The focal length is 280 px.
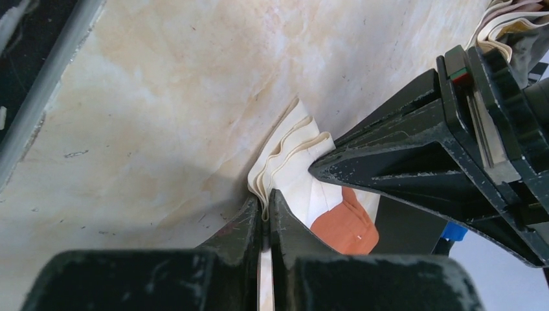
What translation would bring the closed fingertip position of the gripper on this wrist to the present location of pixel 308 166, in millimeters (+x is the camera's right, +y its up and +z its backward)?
(24, 15, -15)

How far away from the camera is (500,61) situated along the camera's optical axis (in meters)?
0.121

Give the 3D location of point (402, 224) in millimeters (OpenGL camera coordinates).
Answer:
(158, -83, -345)

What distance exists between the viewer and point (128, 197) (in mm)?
97

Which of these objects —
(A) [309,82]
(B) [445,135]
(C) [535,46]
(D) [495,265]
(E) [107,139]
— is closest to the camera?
(E) [107,139]

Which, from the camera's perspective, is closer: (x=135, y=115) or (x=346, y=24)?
(x=135, y=115)

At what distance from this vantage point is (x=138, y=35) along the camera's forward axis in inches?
3.04

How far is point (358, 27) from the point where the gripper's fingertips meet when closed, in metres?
0.104

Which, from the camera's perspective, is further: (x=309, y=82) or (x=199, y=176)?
(x=309, y=82)

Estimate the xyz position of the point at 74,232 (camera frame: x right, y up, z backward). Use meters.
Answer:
(-0.064, -0.024, -0.089)

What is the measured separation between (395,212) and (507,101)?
0.865 feet

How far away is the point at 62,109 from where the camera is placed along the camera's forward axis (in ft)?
0.237

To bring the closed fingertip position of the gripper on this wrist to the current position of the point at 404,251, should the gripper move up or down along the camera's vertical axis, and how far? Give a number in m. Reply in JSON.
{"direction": "down", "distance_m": 0.106}

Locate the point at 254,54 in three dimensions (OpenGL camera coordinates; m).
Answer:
(-0.008, 0.040, -0.109)

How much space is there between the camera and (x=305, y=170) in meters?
0.165

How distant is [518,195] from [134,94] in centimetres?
14.9

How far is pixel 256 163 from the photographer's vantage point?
13.8cm

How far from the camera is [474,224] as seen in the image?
0.453ft

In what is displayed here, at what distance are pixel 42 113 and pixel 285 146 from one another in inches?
3.90

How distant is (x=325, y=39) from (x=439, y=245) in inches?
17.47

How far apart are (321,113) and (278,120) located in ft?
0.119

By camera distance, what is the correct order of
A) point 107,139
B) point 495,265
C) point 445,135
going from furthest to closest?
1. point 495,265
2. point 445,135
3. point 107,139

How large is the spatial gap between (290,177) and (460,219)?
90 mm

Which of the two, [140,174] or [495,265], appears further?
[495,265]

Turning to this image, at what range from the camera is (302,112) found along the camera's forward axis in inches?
5.81

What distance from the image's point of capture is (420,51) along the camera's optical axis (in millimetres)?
233

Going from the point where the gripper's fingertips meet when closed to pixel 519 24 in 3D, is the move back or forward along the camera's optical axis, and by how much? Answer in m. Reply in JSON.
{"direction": "forward", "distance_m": 0.190}
